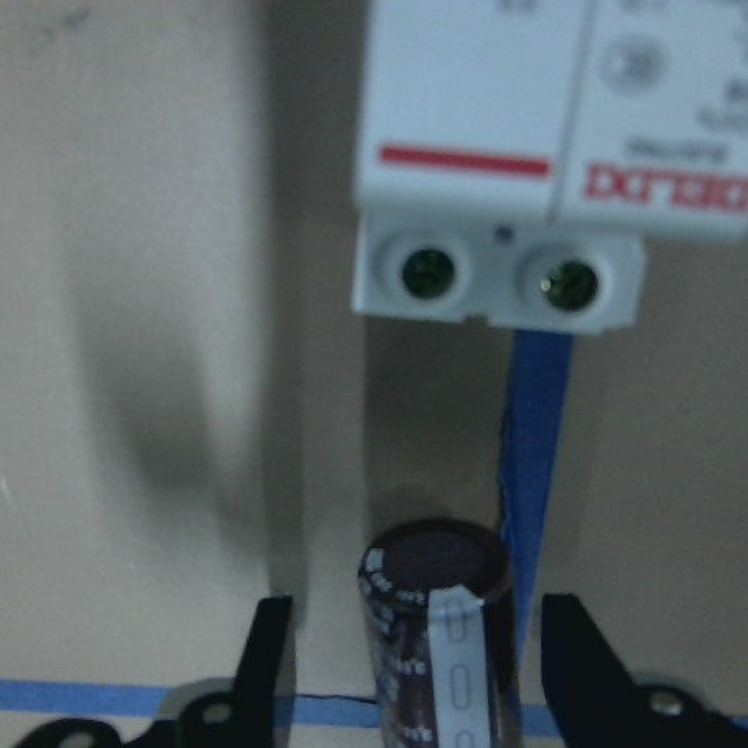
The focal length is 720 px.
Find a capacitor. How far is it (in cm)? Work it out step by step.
Location: (437, 580)
Endpoints: (369, 638), (512, 631)
Span in the image = √((512 − 369)² + (638 − 631)²) = 143 px
True span ≈ 2.7 cm
Distance from the camera = focal length × true span ÷ span in the image = 720 × 2.7 ÷ 143 = 13.6 cm
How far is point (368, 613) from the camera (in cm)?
13.6
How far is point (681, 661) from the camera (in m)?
0.166
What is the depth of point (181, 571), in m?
0.160
